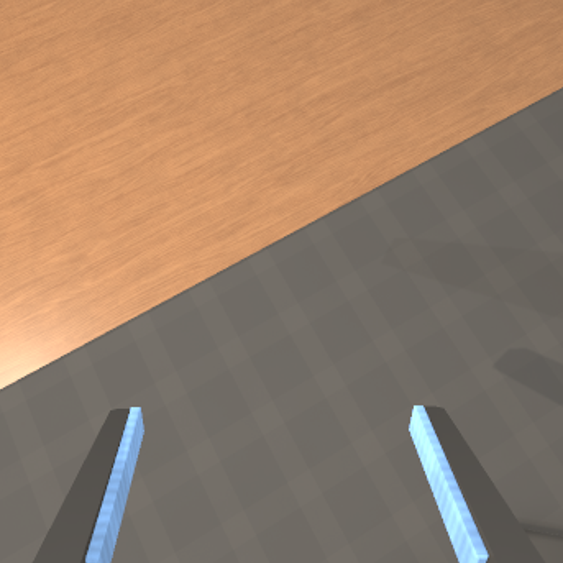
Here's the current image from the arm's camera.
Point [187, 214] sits 1047 mm from the camera.
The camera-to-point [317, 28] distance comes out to 1161 mm.
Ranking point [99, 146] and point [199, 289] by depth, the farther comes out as point [99, 146].
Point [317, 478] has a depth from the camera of 210 mm.
